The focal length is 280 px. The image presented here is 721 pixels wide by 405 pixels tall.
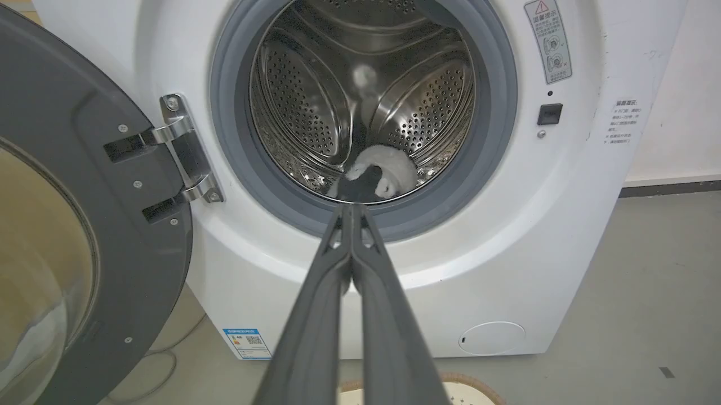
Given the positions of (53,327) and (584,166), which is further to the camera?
(584,166)

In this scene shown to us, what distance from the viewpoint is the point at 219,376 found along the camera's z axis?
58.0cm

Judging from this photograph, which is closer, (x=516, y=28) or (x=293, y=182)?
(x=516, y=28)

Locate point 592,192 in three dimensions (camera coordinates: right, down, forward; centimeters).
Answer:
(27.8, -0.6, 31.6)

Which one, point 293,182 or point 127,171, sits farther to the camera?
point 293,182

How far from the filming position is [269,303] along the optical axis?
18.08 inches

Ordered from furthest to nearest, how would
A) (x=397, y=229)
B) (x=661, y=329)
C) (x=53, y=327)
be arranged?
1. (x=661, y=329)
2. (x=397, y=229)
3. (x=53, y=327)

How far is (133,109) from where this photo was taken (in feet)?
0.881

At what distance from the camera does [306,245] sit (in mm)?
414

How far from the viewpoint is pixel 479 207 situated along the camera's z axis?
362 mm

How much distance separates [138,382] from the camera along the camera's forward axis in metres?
0.587

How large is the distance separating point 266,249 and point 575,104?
43.3cm

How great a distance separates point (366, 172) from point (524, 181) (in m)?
0.285

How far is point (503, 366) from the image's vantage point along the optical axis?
0.521 metres

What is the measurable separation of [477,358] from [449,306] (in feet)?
0.649

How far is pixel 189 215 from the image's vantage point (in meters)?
0.341

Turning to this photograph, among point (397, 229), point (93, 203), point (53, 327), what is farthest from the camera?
point (397, 229)

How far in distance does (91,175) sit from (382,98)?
554 millimetres

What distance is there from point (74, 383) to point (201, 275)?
0.596ft

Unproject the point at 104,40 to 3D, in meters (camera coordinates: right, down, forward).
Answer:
(-0.250, -0.156, 0.258)

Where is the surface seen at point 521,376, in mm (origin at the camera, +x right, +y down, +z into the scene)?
(307, 335, 503)

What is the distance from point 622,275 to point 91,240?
39.63 inches

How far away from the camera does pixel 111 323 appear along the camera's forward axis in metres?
0.297
